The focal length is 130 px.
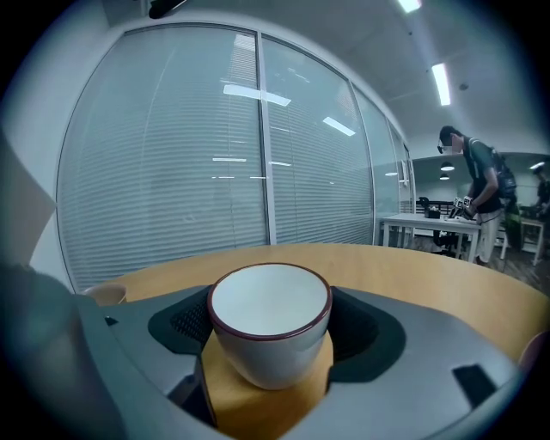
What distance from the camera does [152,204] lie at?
15.72 inches

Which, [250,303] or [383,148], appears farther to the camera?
[383,148]

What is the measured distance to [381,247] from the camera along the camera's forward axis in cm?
37.7

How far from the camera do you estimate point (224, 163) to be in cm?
51.4

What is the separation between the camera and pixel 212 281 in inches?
10.09

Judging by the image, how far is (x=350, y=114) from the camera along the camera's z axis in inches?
34.64

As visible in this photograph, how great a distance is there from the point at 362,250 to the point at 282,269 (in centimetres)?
41.5

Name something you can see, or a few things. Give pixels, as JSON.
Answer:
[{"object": "distant desk", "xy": [430, 226]}]

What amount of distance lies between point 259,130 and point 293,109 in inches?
11.90

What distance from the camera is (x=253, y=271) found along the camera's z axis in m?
0.093

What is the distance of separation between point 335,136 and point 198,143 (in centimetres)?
89.6

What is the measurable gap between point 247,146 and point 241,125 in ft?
0.383

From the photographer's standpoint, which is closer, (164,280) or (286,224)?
(164,280)

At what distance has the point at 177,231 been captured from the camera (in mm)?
452

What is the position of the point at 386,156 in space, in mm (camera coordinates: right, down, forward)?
(1462, -854, 1253)

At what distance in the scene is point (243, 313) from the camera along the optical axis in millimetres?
63

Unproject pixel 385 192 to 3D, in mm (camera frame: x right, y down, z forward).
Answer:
(1310, -360, 1216)

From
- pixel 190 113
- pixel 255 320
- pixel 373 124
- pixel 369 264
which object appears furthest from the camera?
pixel 373 124
